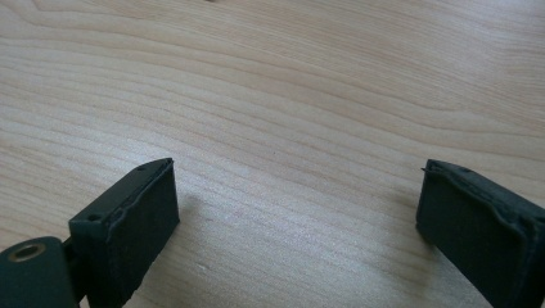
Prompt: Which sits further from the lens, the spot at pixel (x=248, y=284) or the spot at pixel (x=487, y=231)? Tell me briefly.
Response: That's the spot at pixel (x=248, y=284).

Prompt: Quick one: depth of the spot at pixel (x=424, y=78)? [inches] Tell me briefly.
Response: It's 5.1 inches away.

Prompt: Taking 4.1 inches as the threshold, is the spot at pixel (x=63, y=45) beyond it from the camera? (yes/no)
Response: yes

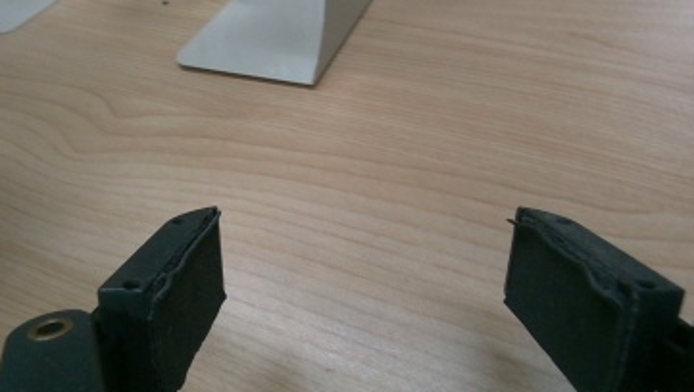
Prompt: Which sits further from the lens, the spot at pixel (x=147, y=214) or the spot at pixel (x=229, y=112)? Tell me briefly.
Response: That's the spot at pixel (x=229, y=112).

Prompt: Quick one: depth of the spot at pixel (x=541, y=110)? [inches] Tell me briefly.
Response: It's 6.6 inches away.

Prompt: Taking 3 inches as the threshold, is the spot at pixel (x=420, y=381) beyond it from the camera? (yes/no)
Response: yes

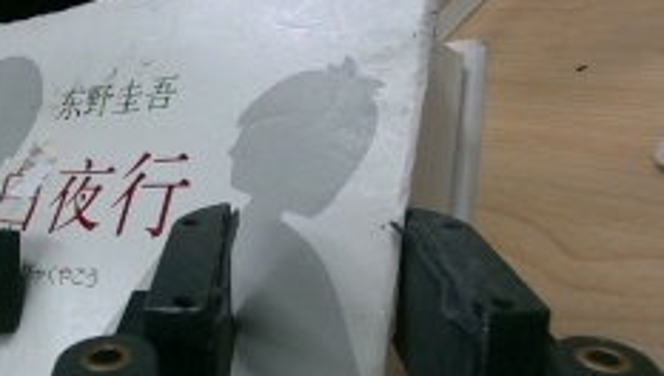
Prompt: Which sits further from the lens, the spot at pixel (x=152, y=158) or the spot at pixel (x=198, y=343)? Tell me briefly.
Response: That's the spot at pixel (x=152, y=158).

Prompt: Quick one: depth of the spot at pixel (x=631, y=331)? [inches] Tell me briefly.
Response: It's 6.7 inches away.

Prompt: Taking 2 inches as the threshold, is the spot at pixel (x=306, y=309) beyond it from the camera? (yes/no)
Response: yes

